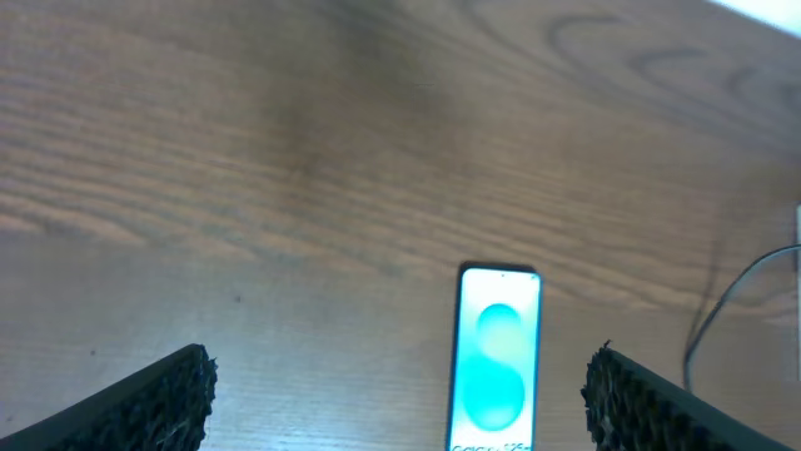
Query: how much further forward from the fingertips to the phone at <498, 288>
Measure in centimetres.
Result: 21.2
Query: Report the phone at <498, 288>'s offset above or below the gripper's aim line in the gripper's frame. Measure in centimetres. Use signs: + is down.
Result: 12.4
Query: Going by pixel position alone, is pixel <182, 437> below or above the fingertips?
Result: below
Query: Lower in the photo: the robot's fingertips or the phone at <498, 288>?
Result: the robot's fingertips
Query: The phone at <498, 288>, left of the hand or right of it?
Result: right
